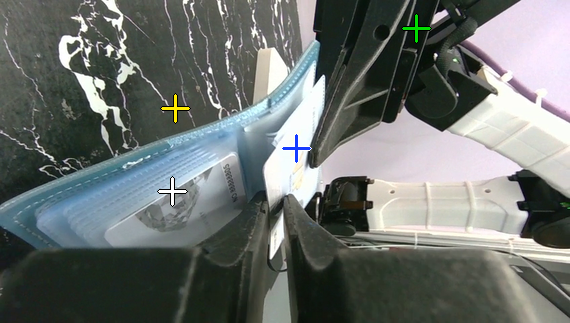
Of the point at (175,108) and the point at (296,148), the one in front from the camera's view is the point at (296,148).
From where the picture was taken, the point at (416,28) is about 18.6 centimeters away.
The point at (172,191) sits 10.7 centimeters from the camera.
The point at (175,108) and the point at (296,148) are 16.2 centimeters apart.
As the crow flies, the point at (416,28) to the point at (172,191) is 17.9 centimeters.
